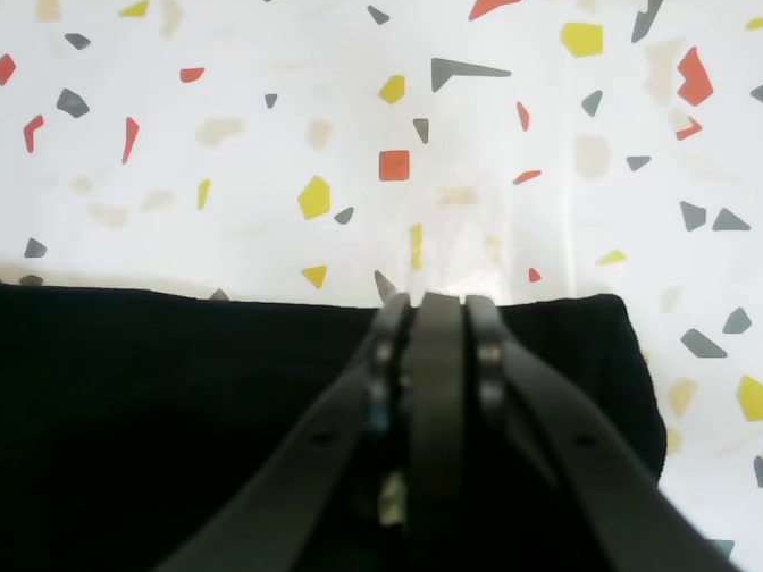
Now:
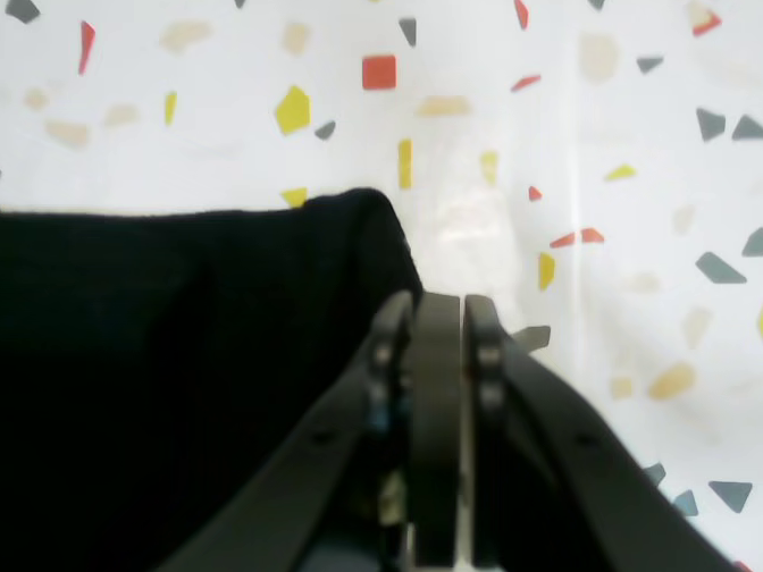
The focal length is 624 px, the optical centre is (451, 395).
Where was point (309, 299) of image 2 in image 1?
[329, 371]
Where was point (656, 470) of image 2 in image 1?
hidden
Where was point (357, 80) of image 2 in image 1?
[374, 172]
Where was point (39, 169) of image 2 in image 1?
[81, 246]
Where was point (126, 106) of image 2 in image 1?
[164, 191]
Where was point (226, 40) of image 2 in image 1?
[257, 135]
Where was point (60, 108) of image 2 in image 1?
[103, 192]
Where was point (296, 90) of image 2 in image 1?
[319, 179]
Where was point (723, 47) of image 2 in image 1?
[704, 149]
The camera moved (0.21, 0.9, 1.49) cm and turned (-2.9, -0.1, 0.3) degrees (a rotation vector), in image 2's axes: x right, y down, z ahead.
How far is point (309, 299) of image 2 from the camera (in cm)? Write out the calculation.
Same point in image 1: (329, 371)
Lens distortion: small
With the camera's turn undone = (329, 371) rotated by (2.9, 0.1, -0.3) degrees = (330, 340)
Disparity in y = 340 - 299 = 41 px
Pixels from centre = 340 - 395 = -55 px
Depth = (focal length × move down - pixels from centre × move ahead) / disparity = (624 × 0.9 - (-55) × 1.49) / 41 = (561.6 - (-81.95)) / 41 = 643.55 / 41 = 15.7 cm
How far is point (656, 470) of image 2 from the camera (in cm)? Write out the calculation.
Same point in image 1: hidden, so can't triangulate
Depth ≈ 16.1 cm
